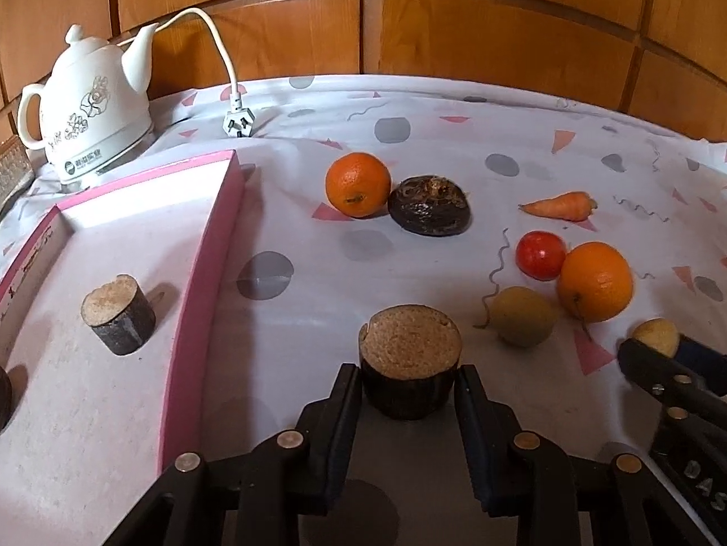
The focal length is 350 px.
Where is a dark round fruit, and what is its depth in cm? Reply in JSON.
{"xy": [429, 205], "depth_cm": 18.8}
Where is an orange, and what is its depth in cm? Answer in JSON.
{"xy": [358, 184], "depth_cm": 18.6}
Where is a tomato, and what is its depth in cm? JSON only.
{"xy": [541, 255], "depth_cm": 17.1}
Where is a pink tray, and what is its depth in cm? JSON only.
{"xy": [206, 250], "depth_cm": 13.7}
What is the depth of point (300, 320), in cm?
14.6
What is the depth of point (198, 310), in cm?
12.1
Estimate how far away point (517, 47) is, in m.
0.356
